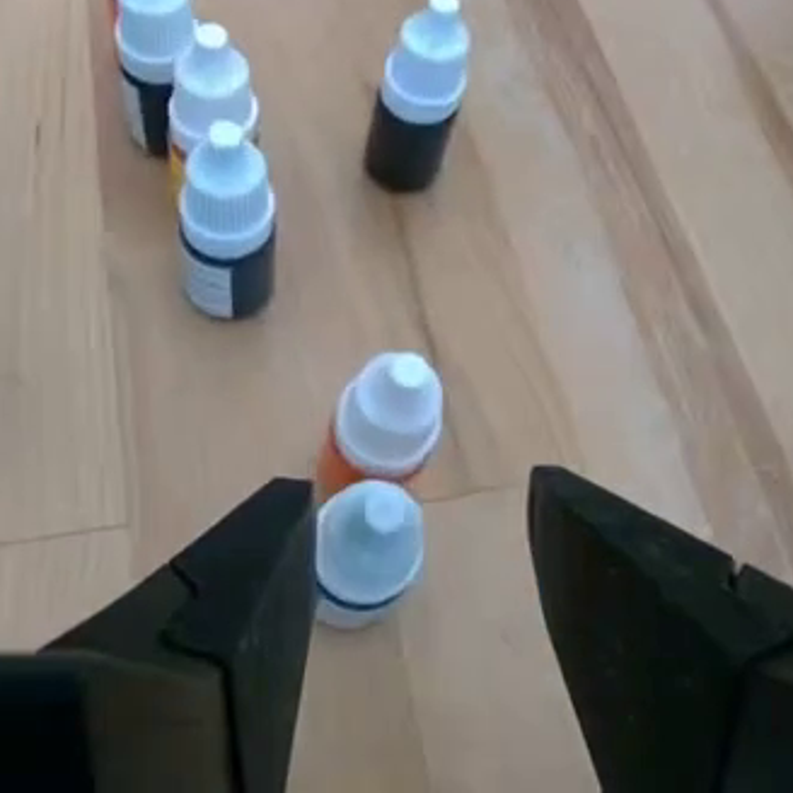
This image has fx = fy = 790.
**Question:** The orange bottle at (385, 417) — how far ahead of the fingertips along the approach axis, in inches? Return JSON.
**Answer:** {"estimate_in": 0.6}

